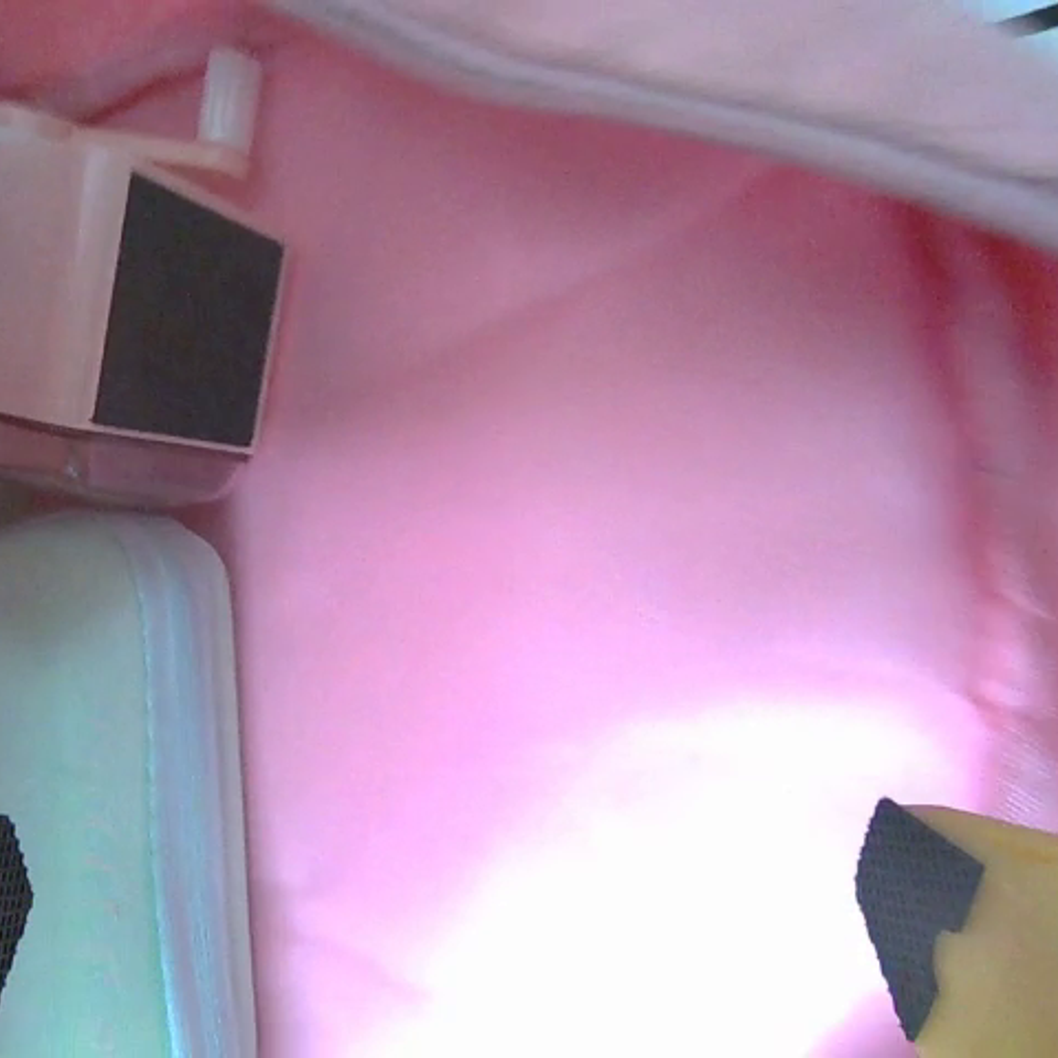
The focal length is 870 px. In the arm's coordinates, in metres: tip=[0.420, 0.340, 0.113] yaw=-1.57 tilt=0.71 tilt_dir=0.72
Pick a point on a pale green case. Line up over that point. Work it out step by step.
Pale green case: pixel (49, 752)
Going straight down, the gripper lands at: (666, 729)
Offset right in the image ≈ -0.100 m
Offset up in the image ≈ -0.002 m
Image right, in the arm's axes = (cos(yaw), sin(yaw)) = (cos(-1.57), sin(-1.57)) = (0.001, -1.000)
Image up, in the arm's axes = (-sin(yaw), cos(yaw)) = (1.000, 0.001)
Move = offset right × image right + offset up × image up = -0.100 × (0.001, -1.000) + (-0.002) × (1.000, 0.001) = (-0.002, 0.100) m
New position = tip + move = (0.420, 0.340) + (-0.002, 0.100) = (0.418, 0.440) m
Length of the move = √((-0.002)² + 0.100²) = 0.100 m
Already lined up (within 0.02 m)? 0.100 ≥ 0.02, so no
